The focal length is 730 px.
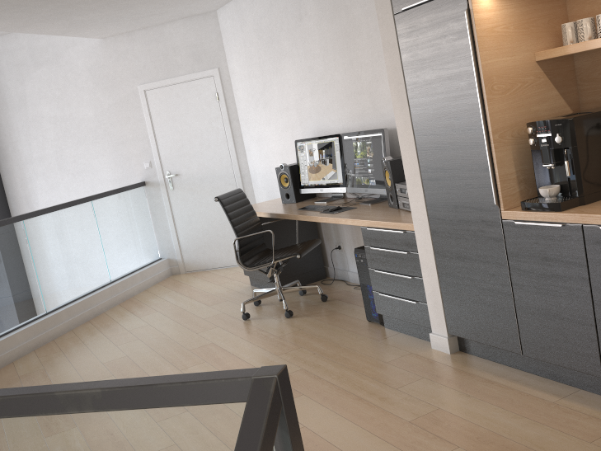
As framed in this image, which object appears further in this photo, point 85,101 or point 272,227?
point 85,101

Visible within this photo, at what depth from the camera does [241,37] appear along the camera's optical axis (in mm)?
7173

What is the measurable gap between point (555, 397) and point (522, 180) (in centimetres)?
103

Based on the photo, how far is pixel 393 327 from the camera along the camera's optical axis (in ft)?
15.5

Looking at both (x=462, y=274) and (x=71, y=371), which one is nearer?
(x=462, y=274)

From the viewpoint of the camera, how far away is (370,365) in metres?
4.19

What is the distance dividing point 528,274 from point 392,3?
1.59 m

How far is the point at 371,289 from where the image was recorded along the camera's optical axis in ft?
16.0

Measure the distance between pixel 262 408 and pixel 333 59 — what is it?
15.4ft

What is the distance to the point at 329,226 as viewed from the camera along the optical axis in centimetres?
646

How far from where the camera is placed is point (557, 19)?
353cm

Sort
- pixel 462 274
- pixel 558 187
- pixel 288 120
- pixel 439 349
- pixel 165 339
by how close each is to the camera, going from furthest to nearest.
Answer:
pixel 288 120 → pixel 165 339 → pixel 439 349 → pixel 462 274 → pixel 558 187

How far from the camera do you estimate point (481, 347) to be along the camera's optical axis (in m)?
3.94

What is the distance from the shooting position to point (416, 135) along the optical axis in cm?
393

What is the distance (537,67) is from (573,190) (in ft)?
2.23

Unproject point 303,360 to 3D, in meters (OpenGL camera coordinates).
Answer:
(0.02, -0.83, -4.52)

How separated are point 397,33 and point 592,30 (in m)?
1.01

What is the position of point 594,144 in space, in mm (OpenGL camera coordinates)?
(1307, 359, -3191)

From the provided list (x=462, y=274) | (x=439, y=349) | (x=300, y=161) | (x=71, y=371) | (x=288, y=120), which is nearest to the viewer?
(x=462, y=274)

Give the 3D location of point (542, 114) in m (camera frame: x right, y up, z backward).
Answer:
(1.18, 0.54, -3.52)

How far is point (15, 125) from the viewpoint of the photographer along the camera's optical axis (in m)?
8.65

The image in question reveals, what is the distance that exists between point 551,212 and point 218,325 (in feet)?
10.6

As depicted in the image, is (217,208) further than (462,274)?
Yes
